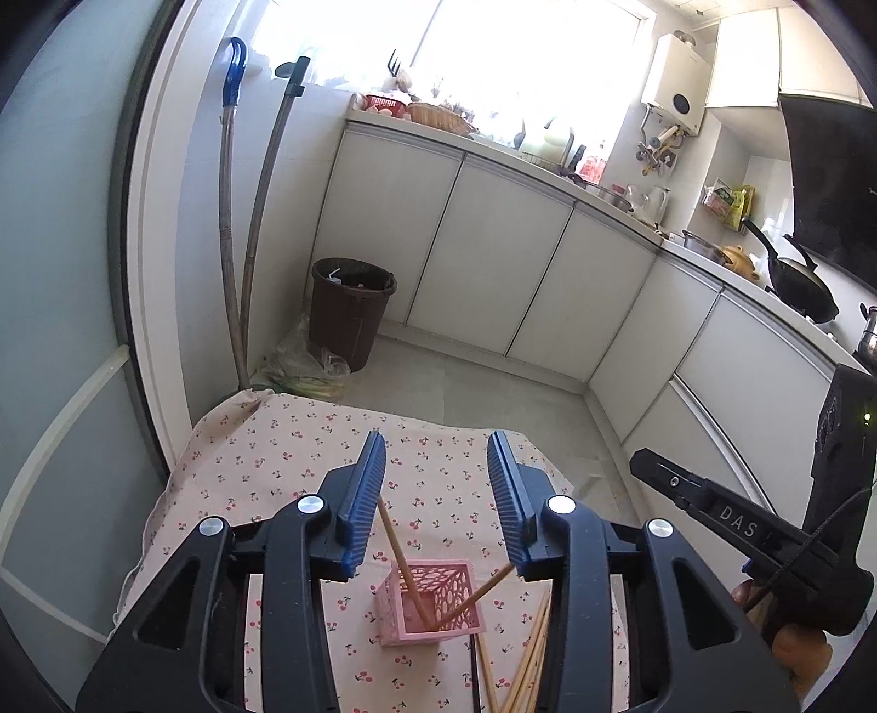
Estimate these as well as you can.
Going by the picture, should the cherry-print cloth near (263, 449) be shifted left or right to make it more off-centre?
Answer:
left
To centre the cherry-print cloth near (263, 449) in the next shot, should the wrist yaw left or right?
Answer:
left
